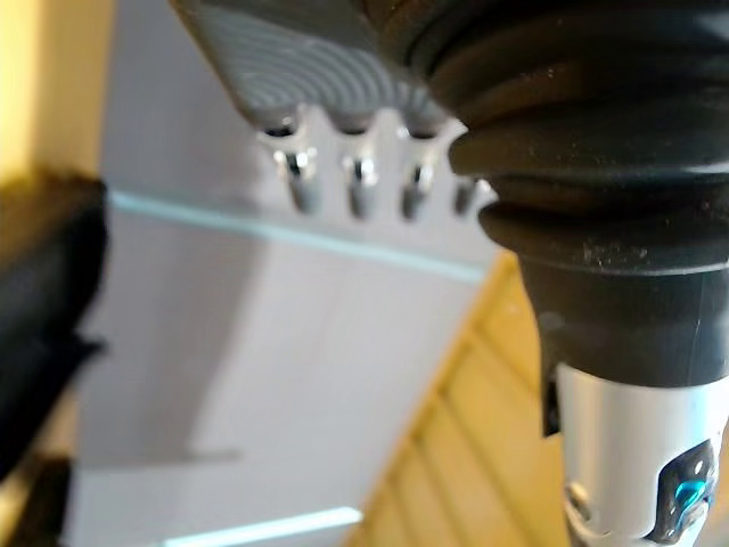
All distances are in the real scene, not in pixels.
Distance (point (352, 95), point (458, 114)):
0.044 meters
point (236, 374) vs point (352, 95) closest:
point (352, 95)
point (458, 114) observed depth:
0.072 meters
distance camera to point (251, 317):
0.869 meters
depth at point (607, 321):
0.061 meters
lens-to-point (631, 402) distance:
0.061 meters
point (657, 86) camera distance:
0.046 meters
